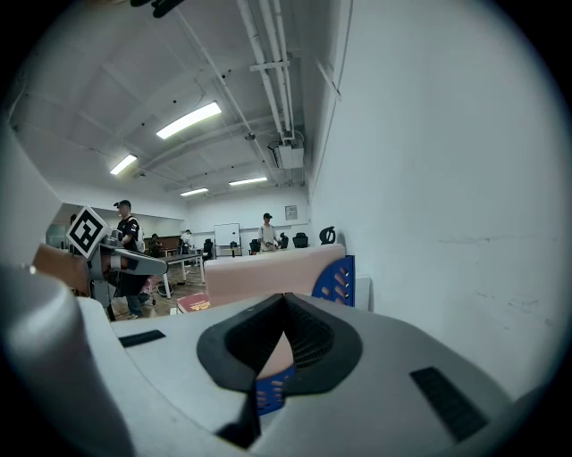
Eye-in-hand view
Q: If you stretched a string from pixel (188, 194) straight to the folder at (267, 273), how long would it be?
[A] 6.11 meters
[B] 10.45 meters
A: A
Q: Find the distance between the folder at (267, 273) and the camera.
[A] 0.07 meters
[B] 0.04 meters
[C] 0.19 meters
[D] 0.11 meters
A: C
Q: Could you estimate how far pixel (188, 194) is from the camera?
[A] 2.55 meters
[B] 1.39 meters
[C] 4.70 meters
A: C
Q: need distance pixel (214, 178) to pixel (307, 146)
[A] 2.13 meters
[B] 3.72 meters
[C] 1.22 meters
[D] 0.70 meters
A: B
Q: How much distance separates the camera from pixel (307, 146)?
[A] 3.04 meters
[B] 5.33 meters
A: A
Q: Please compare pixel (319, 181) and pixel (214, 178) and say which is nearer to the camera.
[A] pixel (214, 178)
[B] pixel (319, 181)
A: B
